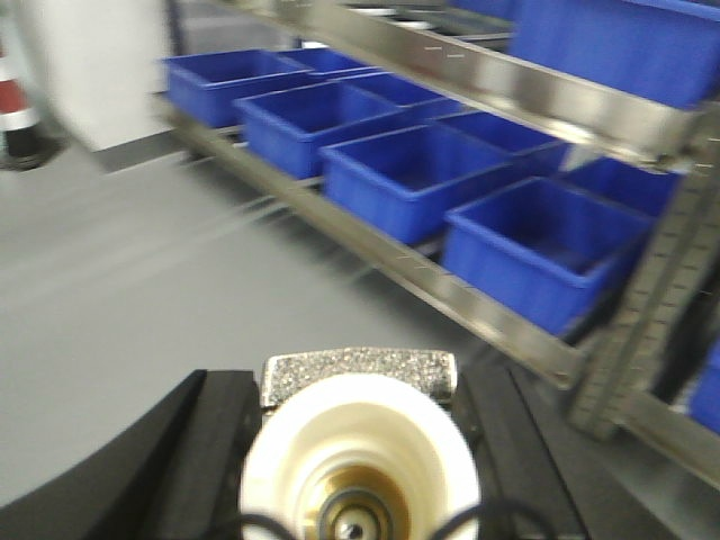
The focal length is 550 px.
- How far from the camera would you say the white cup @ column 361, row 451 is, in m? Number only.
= 0.121
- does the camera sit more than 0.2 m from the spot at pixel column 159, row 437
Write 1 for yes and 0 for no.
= 0
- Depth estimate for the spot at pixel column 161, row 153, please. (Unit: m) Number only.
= 2.517
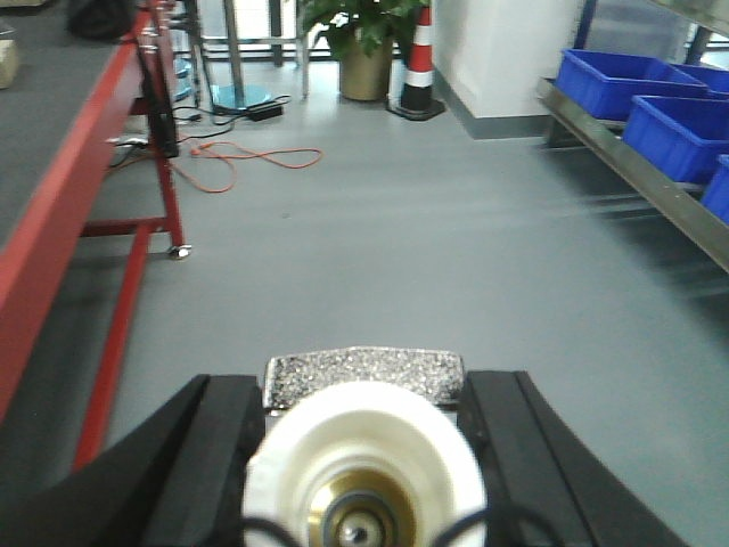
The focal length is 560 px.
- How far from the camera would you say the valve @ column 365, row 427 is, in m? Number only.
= 0.117
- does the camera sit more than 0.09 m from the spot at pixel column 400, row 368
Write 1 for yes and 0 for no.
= 1
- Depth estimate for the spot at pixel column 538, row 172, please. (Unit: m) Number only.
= 2.489
